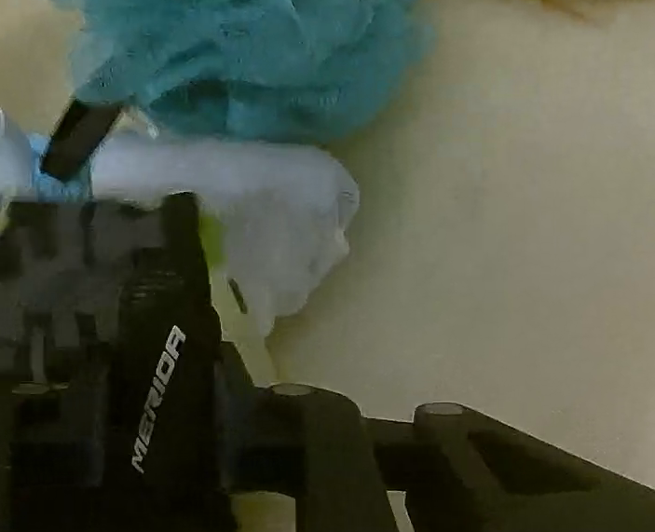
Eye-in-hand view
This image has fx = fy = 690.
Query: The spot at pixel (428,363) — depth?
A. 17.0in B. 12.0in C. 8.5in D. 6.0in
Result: C
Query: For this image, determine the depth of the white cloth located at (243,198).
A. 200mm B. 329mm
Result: A
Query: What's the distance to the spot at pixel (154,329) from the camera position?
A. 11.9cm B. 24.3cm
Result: A
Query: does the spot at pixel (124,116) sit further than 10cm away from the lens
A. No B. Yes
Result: B
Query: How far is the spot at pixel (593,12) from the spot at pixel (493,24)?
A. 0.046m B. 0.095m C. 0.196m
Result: A
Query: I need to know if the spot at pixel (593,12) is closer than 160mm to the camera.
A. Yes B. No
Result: B
